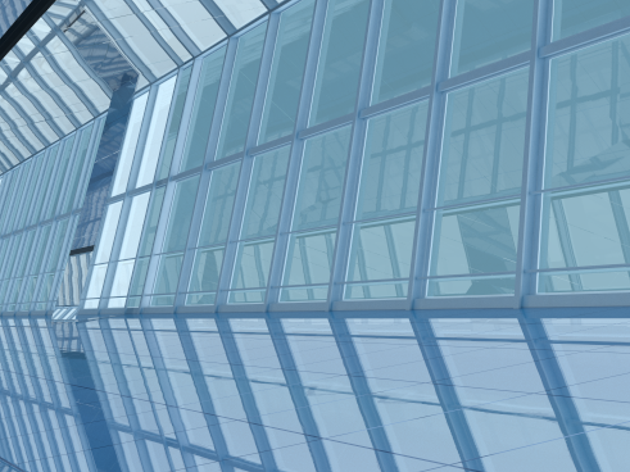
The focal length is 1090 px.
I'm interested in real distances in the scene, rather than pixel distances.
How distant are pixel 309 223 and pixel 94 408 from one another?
2909cm

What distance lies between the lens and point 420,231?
1243 centimetres

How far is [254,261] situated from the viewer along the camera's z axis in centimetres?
3589

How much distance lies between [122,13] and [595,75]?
33.3 metres

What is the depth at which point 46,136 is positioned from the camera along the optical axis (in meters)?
30.6

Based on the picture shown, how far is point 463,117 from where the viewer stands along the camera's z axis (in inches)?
1582

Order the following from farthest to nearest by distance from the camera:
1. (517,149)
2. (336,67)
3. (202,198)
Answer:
(517,149) → (336,67) → (202,198)

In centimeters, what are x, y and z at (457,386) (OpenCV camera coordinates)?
(69, 67, 587)

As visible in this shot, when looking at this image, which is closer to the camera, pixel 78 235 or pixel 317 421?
pixel 317 421

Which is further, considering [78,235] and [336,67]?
[336,67]

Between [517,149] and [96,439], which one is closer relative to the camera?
[96,439]

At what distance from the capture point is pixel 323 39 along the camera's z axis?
39.3m

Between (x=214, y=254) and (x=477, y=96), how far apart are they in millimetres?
11158

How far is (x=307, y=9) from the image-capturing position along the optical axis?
40.1 metres

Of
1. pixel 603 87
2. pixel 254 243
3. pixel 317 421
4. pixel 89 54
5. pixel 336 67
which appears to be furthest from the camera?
pixel 603 87

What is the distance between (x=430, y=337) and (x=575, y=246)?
34.8m

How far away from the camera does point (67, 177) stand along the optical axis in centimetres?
3100

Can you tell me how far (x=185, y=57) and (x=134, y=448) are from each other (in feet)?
54.5

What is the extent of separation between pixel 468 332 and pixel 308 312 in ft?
19.2

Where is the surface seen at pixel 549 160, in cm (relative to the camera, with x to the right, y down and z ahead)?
(873, -257, 4228)

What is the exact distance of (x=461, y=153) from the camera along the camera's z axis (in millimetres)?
39772

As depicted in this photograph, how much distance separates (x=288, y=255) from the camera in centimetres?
3571

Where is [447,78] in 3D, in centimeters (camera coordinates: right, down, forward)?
(149, -166, 1261)
